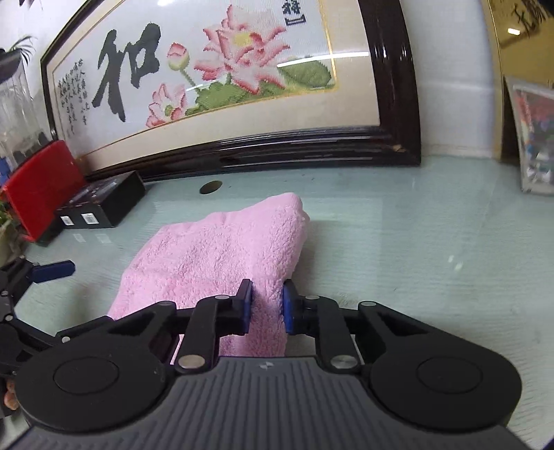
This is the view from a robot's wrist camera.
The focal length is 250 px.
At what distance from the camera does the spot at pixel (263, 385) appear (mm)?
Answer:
49 mm.
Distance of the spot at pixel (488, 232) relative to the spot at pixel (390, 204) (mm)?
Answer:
103 mm.
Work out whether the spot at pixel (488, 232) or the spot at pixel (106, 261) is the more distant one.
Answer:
The spot at pixel (106, 261).
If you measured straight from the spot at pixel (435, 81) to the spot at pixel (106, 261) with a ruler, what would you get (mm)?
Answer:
495 mm.
